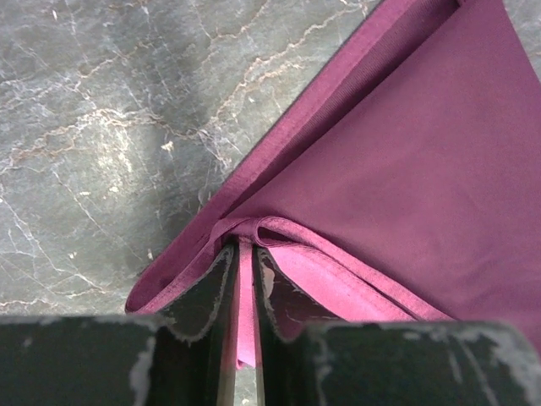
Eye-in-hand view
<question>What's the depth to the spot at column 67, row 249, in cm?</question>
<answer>13.9cm</answer>
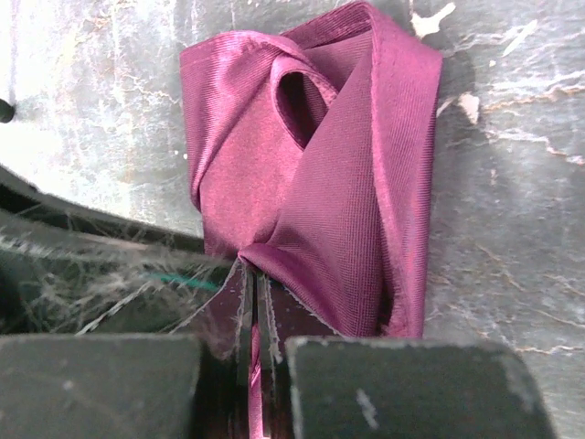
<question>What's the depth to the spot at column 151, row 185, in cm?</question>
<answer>20.8cm</answer>
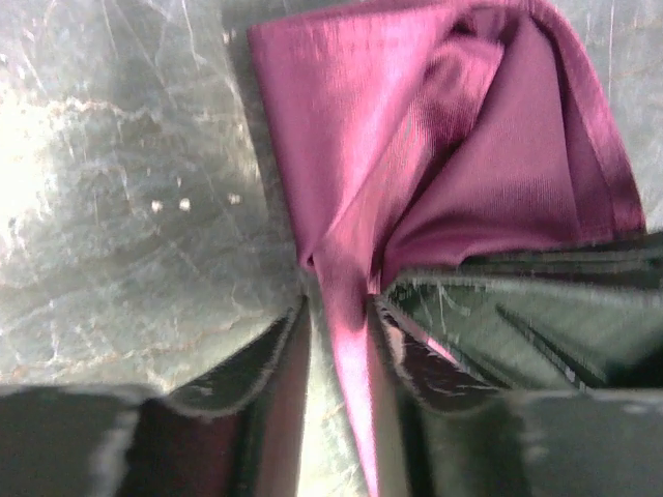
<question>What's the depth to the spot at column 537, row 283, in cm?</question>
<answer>12.2cm</answer>
